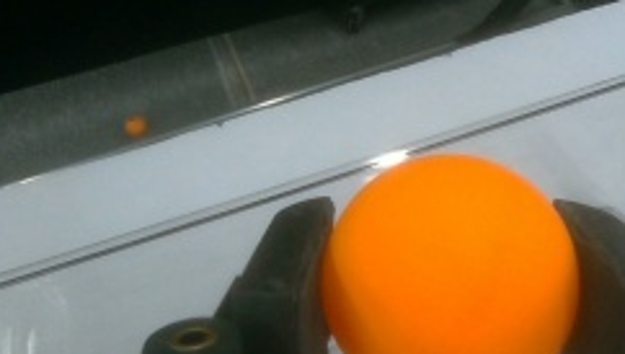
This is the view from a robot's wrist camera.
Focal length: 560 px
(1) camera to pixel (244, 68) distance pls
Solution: 1329 mm
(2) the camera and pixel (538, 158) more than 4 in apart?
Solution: yes
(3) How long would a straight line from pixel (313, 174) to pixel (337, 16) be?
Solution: 1233 mm
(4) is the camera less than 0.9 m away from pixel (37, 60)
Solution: no
